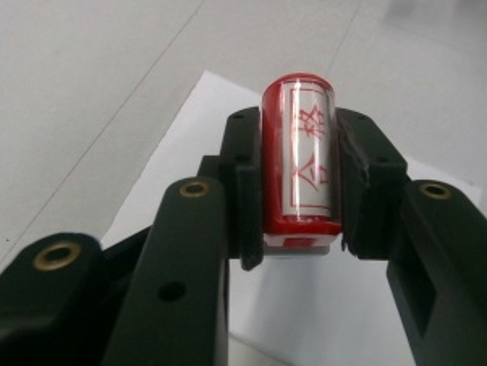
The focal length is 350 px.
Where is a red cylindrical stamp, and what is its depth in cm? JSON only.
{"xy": [301, 195], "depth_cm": 9.5}
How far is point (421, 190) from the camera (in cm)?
7.9
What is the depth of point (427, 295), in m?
0.07
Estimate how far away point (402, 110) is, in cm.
19.7
